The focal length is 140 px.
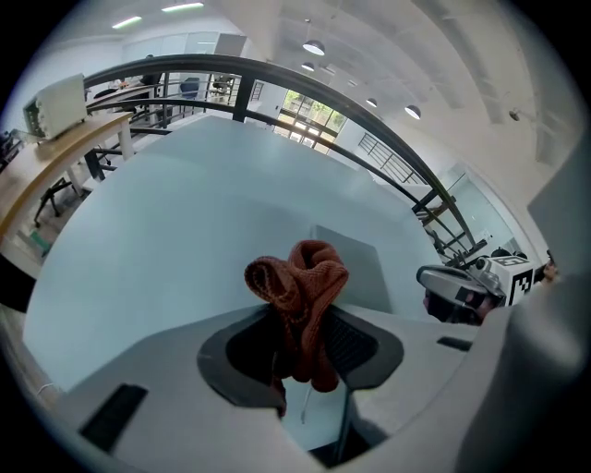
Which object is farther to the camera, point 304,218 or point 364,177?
point 364,177

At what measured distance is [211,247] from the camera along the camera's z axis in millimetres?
158

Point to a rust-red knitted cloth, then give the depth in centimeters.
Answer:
(300, 290), 8.2 centimeters

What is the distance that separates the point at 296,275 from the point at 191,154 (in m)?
0.344

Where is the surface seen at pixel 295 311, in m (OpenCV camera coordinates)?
(-0.001, 0.047, 0.080)

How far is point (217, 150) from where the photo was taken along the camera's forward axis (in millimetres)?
282

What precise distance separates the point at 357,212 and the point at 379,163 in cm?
645.4

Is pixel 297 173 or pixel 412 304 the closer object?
pixel 412 304

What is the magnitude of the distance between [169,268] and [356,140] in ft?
26.529

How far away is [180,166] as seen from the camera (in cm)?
20.8

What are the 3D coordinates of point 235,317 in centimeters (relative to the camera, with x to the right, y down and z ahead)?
(-3.4, 4.4, 6.6)

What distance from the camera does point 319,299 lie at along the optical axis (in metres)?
0.083

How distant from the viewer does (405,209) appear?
686mm

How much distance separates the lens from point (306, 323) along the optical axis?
82 mm

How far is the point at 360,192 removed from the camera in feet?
1.565

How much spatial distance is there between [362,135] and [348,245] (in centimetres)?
800.6

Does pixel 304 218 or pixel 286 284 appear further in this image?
pixel 304 218

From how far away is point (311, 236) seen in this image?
0.232 metres
